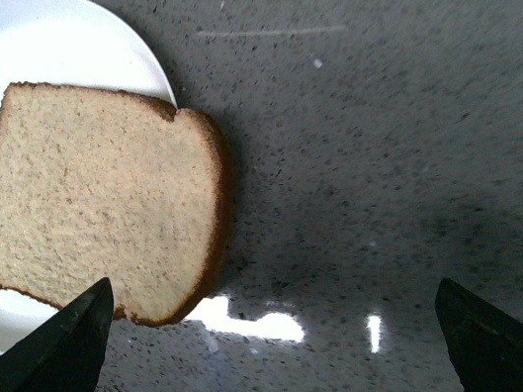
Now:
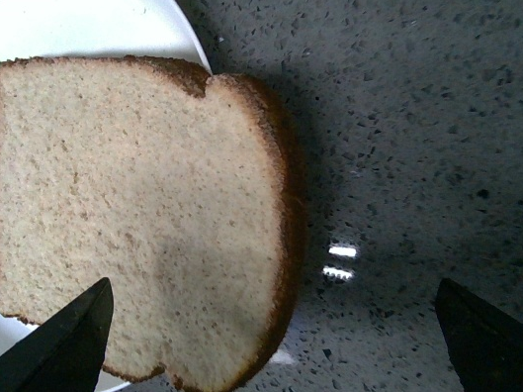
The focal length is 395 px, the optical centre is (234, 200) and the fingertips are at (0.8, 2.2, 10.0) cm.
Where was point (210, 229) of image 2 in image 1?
[168, 207]
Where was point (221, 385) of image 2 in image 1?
[166, 314]
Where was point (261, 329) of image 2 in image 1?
[198, 271]
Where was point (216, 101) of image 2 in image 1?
[180, 124]
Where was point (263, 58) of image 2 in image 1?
[212, 105]
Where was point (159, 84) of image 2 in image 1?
[143, 110]
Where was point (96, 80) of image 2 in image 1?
[93, 104]
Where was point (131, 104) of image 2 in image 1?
[120, 122]
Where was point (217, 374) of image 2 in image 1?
[163, 307]
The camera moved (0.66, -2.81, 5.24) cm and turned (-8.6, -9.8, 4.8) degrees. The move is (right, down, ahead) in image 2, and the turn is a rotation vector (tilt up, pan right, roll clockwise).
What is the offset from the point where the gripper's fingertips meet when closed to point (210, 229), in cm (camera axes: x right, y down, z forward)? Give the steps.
Same point in image 1: (168, 207)
Lens distortion: small
With the camera's turn undone = (168, 207) rotated by (8.6, 9.8, -4.8) degrees = (234, 150)
Parallax in y = 150 - 229 = -79 px
Pixels from centre = 150 - 200 = -50 px
Depth = (focal length * move down - pixels from centre * move ahead) / parallax = (395 * (-2.81) - (-50) * 5.24) / (-79) = (-1109.95 - (-262)) / (-79) = -847.95 / (-79) = 10.7 cm
Right of the camera = (x - centre x) * depth / focal length = (210 - 234) * 10.7 / 395 = -0.7 cm
Down from the camera = (y - centre y) * depth / focal length = (229 - 200) * 10.7 / 395 = 0.8 cm
From the fingertips = (right, down, depth) - fingertips = (-0.7, 0.8, 10.7) - (0.8, 2.2, 10.0) = (-1.5, -1.4, 0.7) cm
Is that point where the fingertips would close? maybe
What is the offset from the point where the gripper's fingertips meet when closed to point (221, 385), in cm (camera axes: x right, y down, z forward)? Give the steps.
Same point in image 1: (166, 314)
Lens distortion: small
With the camera's turn undone = (166, 314) rotated by (8.6, 9.8, -4.8) degrees = (242, 253)
Parallax in y = 253 - 385 = -132 px
Pixels from centre = 253 - 200 = 53 px
Depth = (focal length * move down - pixels from centre * move ahead) / parallax = (395 * (-2.81) - 53 * 5.24) / (-132) = (-1109.95 - 277.72) / (-132) = -1387.67 / (-132) = 10.5 cm
Right of the camera = (x - centre x) * depth / focal length = (221 - 234) * 10.5 / 395 = -0.3 cm
Down from the camera = (y - centre y) * depth / focal length = (385 - 200) * 10.5 / 395 = 4.9 cm
From the fingertips = (right, down, depth) - fingertips = (-0.3, 4.9, 10.5) - (0.8, 2.2, 10.0) = (-1.1, 2.7, 0.5) cm
Is that point where the fingertips would close? no
